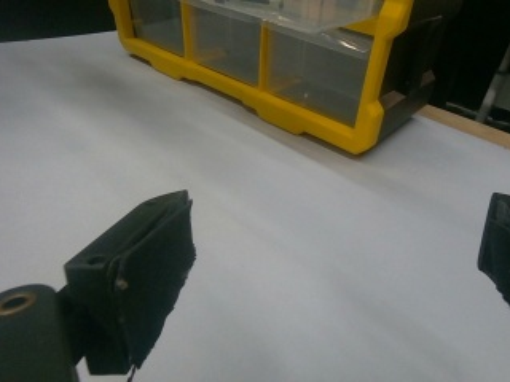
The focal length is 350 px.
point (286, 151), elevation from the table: 0 in
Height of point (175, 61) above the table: 1 in
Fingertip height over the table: 4 in
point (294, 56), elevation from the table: 3 in
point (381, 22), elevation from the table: 5 in
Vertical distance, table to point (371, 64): 3 in
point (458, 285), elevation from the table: 0 in
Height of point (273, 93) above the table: 1 in
